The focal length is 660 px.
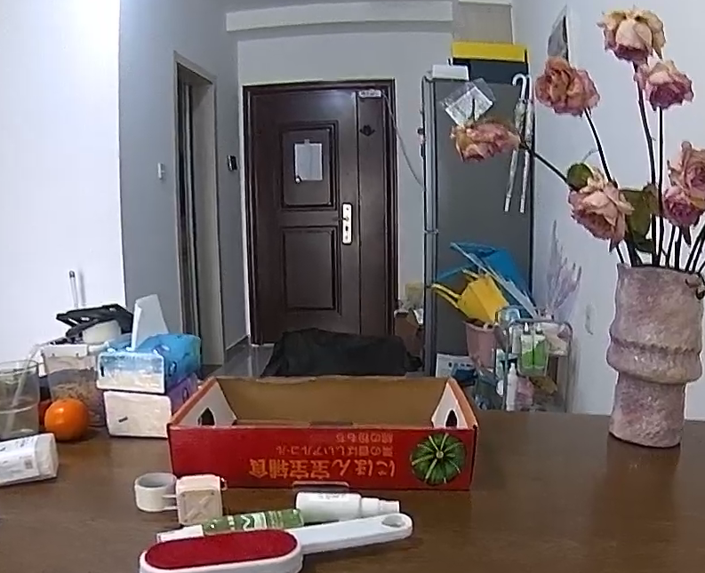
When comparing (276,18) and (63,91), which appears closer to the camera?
(63,91)

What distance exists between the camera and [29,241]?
3.12m

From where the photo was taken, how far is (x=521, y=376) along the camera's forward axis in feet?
7.75

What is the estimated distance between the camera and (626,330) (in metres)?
0.83

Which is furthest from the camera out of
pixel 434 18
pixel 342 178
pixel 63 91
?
pixel 342 178

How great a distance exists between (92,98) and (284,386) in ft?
8.74

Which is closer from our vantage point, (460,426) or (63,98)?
(460,426)

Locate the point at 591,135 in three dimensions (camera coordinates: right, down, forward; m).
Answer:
(0.814, -0.556, 2.156)

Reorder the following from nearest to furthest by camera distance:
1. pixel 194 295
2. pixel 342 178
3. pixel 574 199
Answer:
pixel 574 199
pixel 194 295
pixel 342 178

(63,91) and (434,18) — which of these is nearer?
(63,91)

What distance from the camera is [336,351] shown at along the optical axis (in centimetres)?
218.3

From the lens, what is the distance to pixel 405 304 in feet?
16.88

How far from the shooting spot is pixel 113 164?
10.023 ft

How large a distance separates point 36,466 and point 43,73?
2.95 meters

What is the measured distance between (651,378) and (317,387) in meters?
0.45

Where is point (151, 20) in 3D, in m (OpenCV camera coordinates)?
(-1.065, -1.547, 3.397)

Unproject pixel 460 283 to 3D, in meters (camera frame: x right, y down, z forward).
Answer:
(0.532, -0.023, 3.259)

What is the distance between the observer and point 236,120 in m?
5.08

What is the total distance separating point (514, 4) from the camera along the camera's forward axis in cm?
371.0

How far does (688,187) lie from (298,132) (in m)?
4.67

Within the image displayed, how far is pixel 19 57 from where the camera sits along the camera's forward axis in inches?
118.96

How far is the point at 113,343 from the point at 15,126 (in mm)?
2745

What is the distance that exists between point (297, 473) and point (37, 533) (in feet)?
0.91
